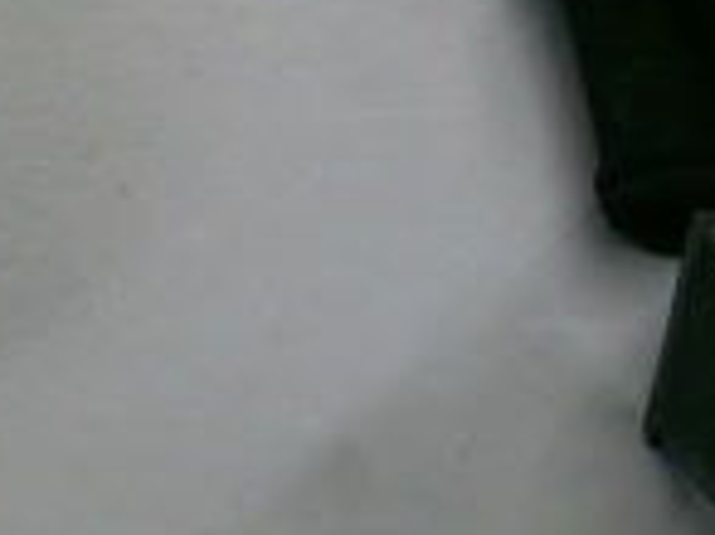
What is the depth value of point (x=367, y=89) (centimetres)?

Approximately 11.8 centimeters.

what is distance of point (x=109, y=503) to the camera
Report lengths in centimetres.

It's 9.2 centimeters away.

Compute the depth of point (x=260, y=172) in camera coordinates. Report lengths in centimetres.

Estimated at 11.1 centimeters.

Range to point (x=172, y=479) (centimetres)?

About 9.4 centimeters.

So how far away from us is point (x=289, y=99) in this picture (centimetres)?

11.5 centimeters or so.

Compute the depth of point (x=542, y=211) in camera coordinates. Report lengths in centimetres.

Depth: 11.7 centimeters.

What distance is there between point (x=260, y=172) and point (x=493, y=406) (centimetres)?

My estimate is 3.3 centimeters.

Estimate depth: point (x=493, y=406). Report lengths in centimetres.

It's roughly 10.6 centimeters from the lens.

